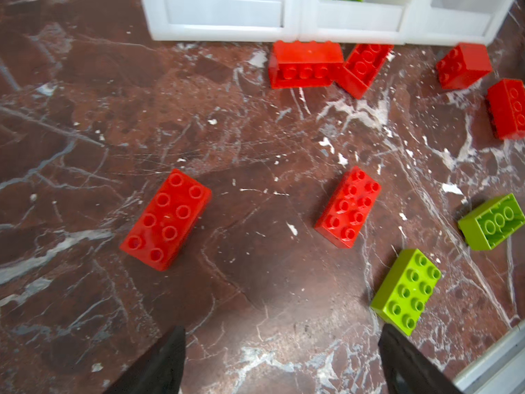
<question>the red plastic lego brick located at column 153, row 242 how wide
Answer in millimetres. Number only.</question>
<answer>34</answer>
<question>depth from camera for the red plastic lego brick located at column 153, row 242
Answer in millimetres. Number only.</question>
<answer>161</answer>
<question>What's the straight distance from the lime green studded plastic brick located at column 404, row 292 over to the red plastic lego brick located at column 153, row 242 in millimetres? Number only.</question>
<answer>203</answer>
